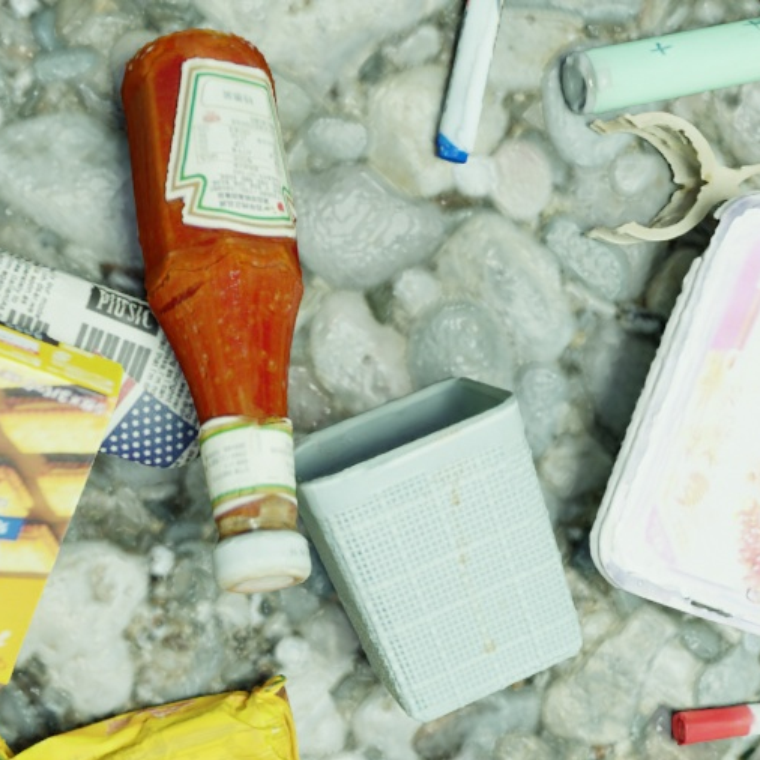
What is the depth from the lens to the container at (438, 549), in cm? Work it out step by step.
Edges: (388, 403), (504, 689)
True size parallel to the image plane ≈ 12.6 cm
Apparent size = √((504 - 388)² + (689 - 403)²) = 309 px
Focal length ≈ 1380 px
Depth = focal length · true size / apparent size = 1380 · 12.6 / 309 = 56.3 cm
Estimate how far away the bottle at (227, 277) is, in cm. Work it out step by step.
Edges: (191, 28), (262, 592)
True size parallel to the image plane ≈ 20.9 cm
Apparent size = √((262 - 191)² + (592 - 28)²) = 568 px
Depth = focal length · true size / apparent size = 1380 · 20.9 / 568 = 50.8 cm
